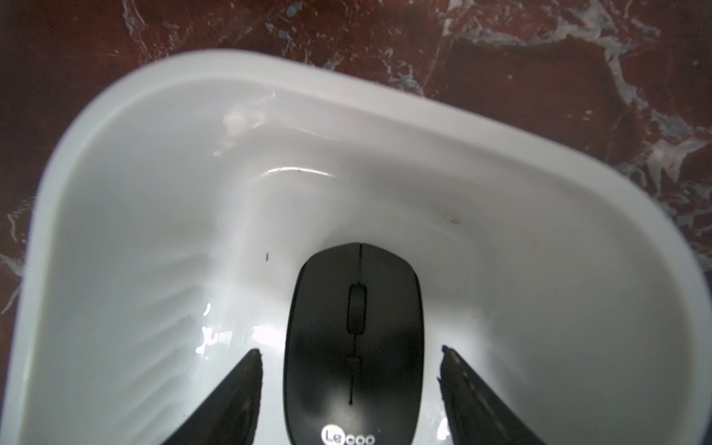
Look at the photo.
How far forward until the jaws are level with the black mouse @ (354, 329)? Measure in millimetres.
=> 8 millimetres
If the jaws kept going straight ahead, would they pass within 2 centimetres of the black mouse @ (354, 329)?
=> yes
